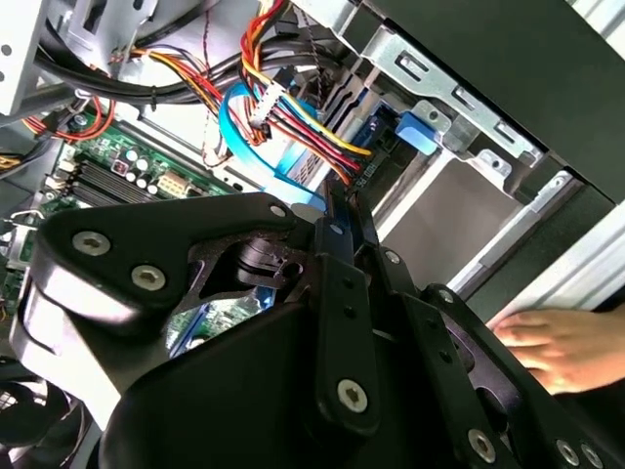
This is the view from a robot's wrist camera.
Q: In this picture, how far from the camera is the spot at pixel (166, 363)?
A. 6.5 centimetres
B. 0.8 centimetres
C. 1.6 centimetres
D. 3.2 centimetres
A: A.
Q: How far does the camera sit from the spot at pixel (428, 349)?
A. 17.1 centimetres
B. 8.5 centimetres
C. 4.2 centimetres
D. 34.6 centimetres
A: B.
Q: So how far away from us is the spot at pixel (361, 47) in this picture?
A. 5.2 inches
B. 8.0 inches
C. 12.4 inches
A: A.
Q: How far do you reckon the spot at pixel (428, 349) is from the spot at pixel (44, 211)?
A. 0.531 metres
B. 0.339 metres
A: B.
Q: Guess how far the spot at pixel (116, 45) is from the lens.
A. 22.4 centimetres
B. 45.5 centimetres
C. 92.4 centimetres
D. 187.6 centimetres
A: A.
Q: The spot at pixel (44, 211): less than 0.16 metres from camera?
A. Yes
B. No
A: B.
